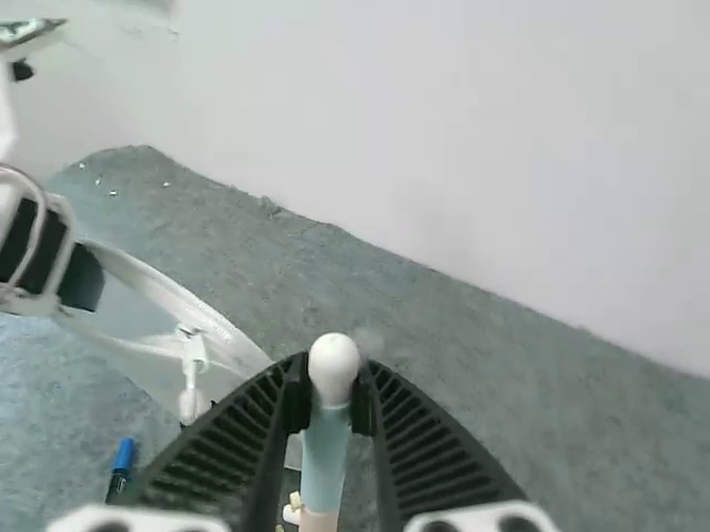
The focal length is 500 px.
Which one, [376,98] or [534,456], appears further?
[376,98]

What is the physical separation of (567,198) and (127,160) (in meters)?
0.548

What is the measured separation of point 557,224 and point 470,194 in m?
0.086

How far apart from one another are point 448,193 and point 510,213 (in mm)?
64

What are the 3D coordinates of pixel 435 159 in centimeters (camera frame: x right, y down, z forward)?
(6.9, -10.7, 49.3)

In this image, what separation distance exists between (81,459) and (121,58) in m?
0.502

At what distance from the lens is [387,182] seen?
532 millimetres

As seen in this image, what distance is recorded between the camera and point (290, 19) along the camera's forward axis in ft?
1.615

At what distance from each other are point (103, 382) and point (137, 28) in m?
0.429

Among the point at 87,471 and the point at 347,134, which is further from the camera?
the point at 347,134

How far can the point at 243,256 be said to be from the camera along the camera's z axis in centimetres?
52.5

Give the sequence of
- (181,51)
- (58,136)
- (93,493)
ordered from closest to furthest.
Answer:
(93,493), (181,51), (58,136)

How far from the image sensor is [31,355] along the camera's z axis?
0.410 meters

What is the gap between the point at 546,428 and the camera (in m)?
0.394

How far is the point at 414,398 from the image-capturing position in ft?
0.350

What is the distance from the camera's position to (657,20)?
34.6cm

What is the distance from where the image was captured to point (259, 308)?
1.542ft

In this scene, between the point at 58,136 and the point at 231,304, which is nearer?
the point at 231,304

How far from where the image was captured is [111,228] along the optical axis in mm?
548

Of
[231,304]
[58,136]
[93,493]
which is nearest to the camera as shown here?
[93,493]

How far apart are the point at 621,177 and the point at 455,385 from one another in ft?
0.723

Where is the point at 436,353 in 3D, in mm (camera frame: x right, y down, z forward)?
(63, 76, 443)

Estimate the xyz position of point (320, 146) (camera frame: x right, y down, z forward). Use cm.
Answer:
(-5.0, -13.3, 55.4)
